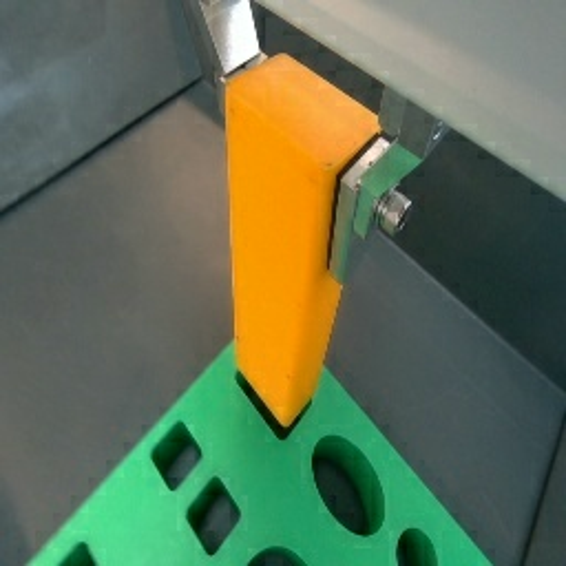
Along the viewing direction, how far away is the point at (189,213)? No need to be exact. Roughly 39cm.
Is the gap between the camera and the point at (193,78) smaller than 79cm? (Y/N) Y
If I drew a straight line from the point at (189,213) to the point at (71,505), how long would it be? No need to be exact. About 23cm, straight-line.
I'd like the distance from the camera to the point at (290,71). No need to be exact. It's about 12cm away.
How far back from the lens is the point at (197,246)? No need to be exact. I'd estimate 37cm.
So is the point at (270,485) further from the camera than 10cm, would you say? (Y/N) Y
